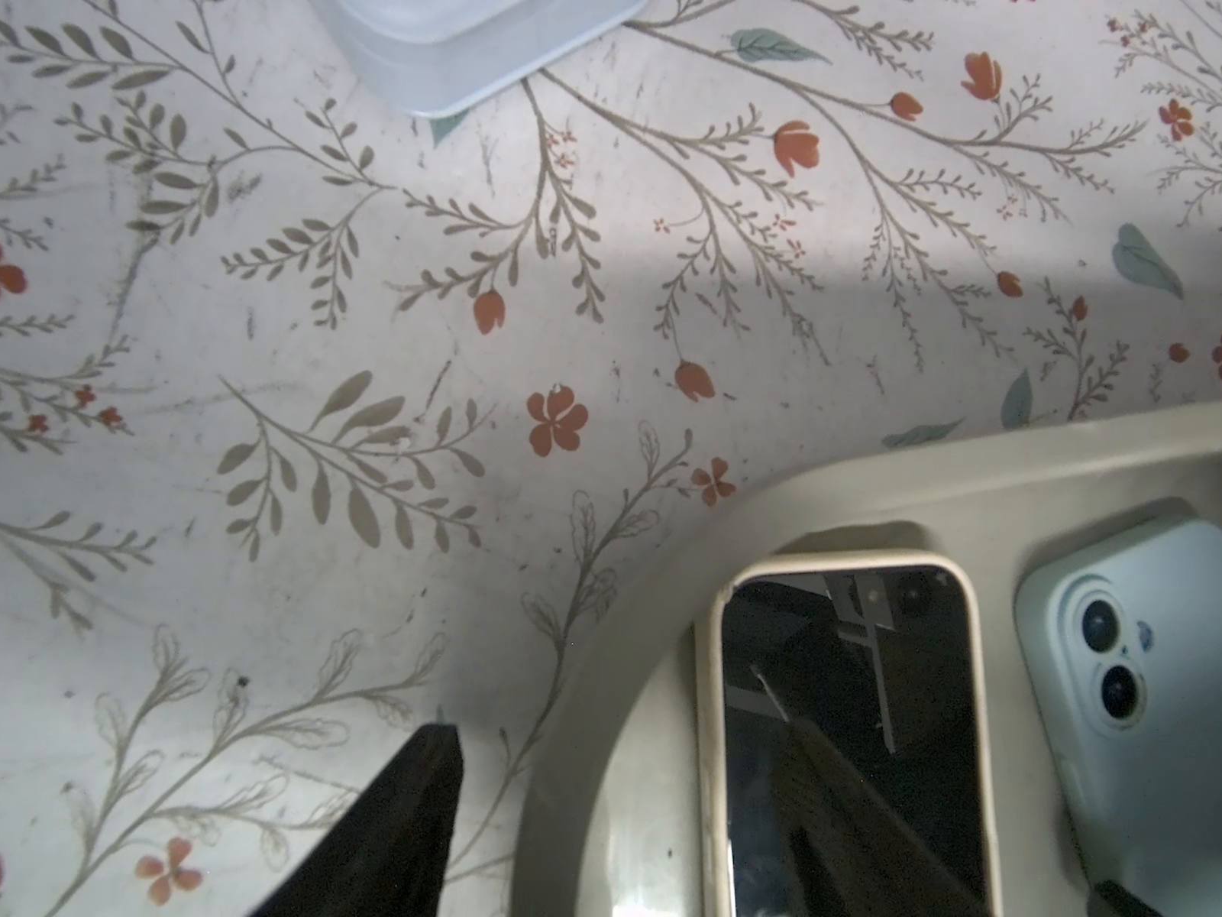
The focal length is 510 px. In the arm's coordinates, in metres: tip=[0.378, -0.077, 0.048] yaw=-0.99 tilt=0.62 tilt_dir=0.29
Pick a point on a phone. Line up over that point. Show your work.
Phone: at (835, 641)
Where the gripper would land: (580, 690)
Offset right in the image ≈ 0.061 m
Offset up in the image ≈ 0.010 m
Image right, in the arm's axes = (cos(yaw), sin(yaw)) = (cos(-0.99), sin(-0.99)) = (0.549, -0.836)
Image up, in the arm's axes = (-sin(yaw), cos(yaw)) = (0.836, 0.549)
Move = offset right · image right + offset up · image up = 0.061 · (0.549, -0.836) + 0.010 · (0.836, 0.549) = (0.042, -0.046) m
New position = tip + move = (0.378, -0.077) + (0.042, -0.046) = (0.420, -0.123) m
Distance to move = √(0.042² + (-0.046)²) = 0.062 m
Lined up to begin with (within 0.02 m)? 0.062 ≥ 0.02, so no
